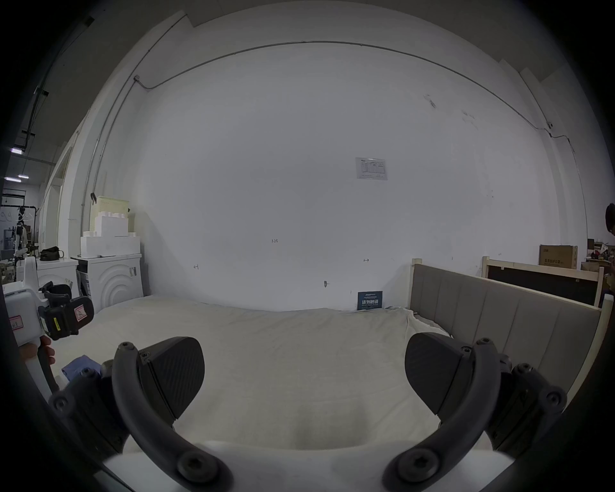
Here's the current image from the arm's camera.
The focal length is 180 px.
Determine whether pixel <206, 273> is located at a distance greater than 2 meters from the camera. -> no
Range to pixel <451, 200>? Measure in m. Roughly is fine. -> Its depth is about 1.11 meters.
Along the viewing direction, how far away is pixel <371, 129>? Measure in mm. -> Roughly 1135 millimeters from the viewpoint.
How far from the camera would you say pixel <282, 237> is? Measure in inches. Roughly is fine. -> Pixel <282, 237> sits about 47 inches away.
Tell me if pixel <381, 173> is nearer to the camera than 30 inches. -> no
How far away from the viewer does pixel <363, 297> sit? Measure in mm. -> Roughly 1166 millimeters.
